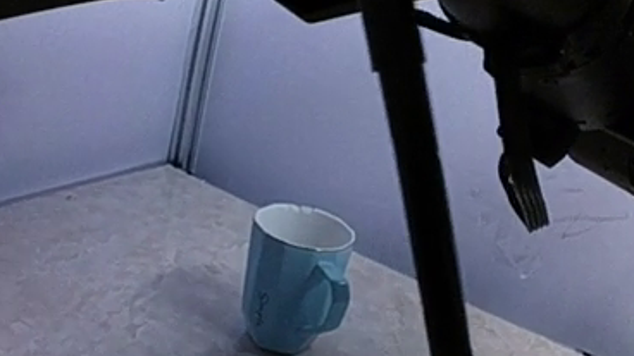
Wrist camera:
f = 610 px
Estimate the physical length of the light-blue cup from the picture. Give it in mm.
127 millimeters
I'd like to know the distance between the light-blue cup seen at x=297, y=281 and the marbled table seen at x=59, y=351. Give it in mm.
198 millimeters
